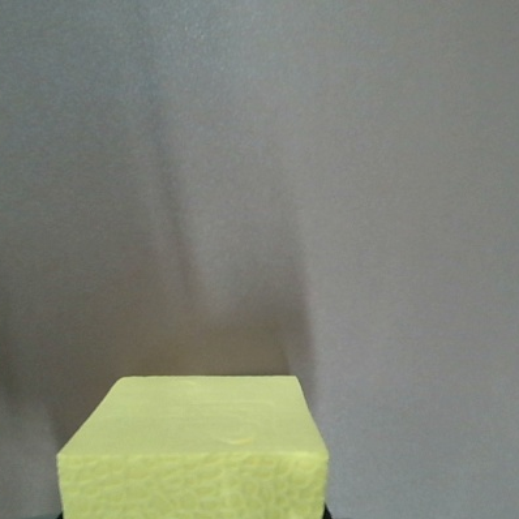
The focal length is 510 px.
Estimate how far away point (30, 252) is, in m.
0.155
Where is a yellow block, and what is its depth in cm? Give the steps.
Location: (194, 475)
Edge pixels: (63, 501), (322, 501)
Size in the image = 322 - 63 = 259 px
Physical size ≈ 5.7 cm
Depth = focal length · physical size / size in the image = 510 · 5.7 / 259 = 11.2 cm
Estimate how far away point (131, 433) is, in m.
0.120
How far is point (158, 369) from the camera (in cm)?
16.7
